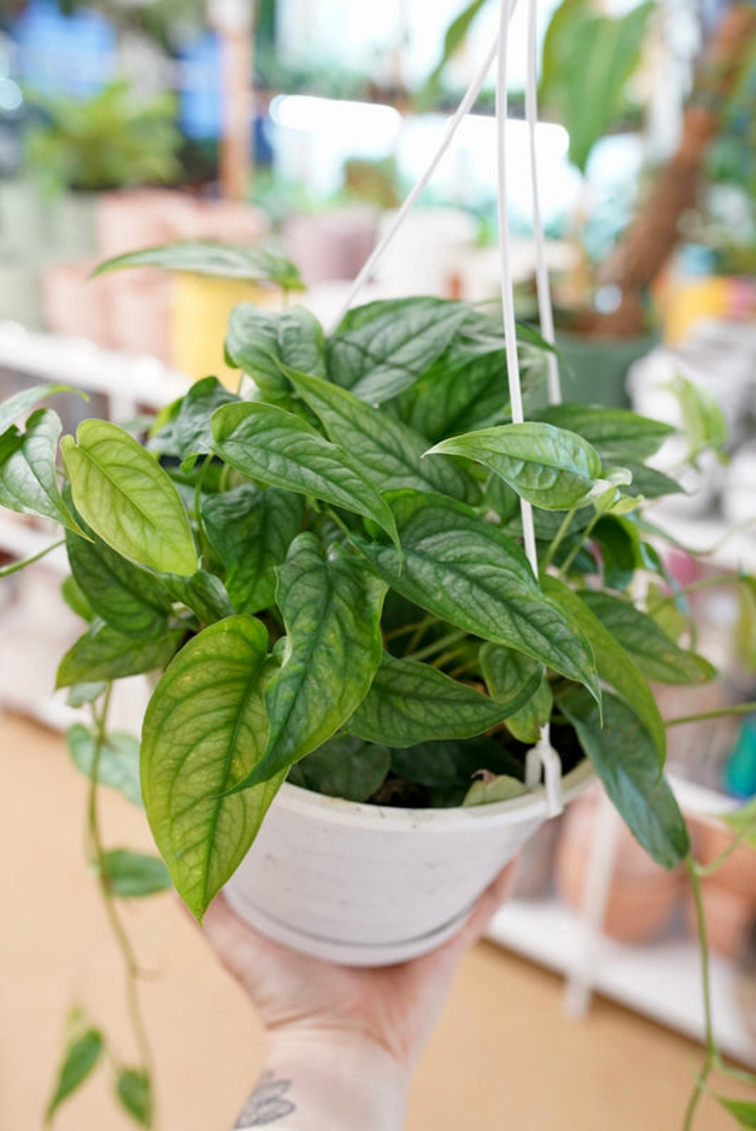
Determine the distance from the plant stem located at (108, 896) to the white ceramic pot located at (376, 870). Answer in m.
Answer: 0.200 m
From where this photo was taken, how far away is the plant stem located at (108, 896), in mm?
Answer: 818 mm
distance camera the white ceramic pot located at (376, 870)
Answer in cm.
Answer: 68.6 cm
